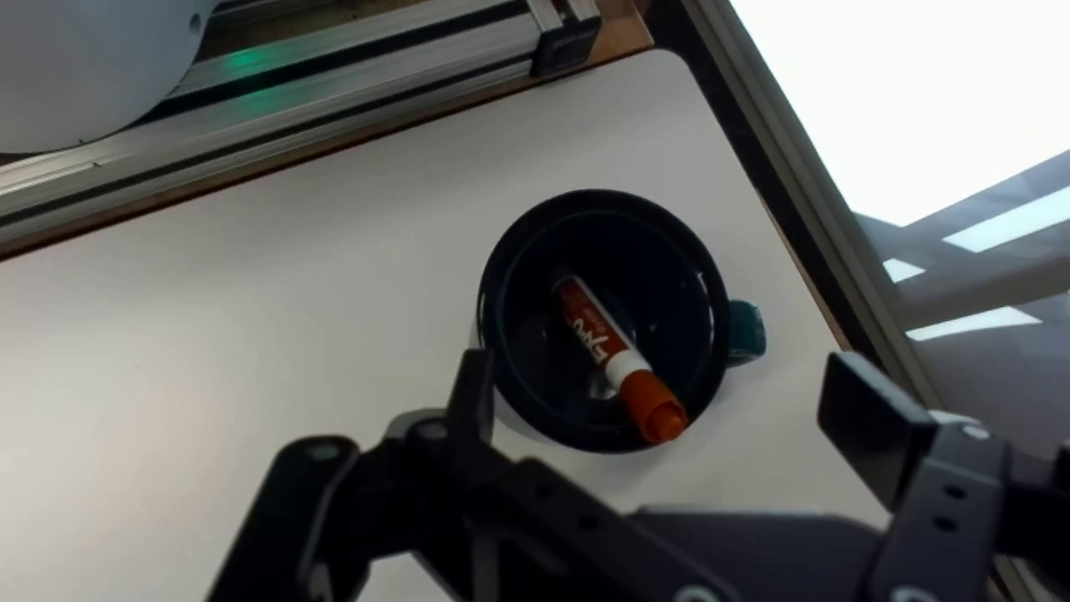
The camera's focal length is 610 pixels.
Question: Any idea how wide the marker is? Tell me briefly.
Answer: 1.8 cm

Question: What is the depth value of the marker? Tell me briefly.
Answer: Maybe 23.8 cm.

